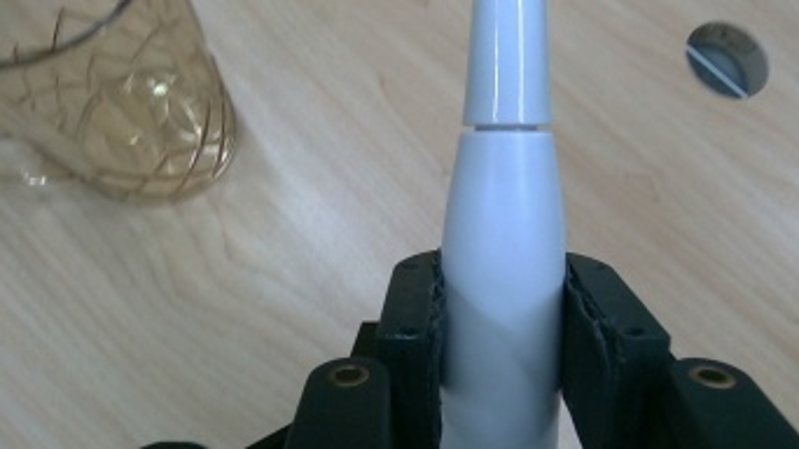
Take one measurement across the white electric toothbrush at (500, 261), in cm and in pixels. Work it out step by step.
Real size ≈ 2.1 cm
Edge pixels: (442, 261), (564, 262)
Size in pixels = √((564 - 442)² + (262 - 261)²) = 122 px
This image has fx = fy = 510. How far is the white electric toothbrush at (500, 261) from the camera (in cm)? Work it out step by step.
Distance from the camera = focal length × real size / size in pixels = 510 × 2.1 / 122 = 8.8 cm
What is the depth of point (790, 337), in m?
0.243
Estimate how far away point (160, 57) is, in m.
0.161
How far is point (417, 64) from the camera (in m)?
0.255
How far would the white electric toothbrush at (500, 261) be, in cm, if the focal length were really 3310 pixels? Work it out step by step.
Distance from the camera = focal length × real size / size in pixels = 3310 × 2.1 / 122 = 57.0 cm
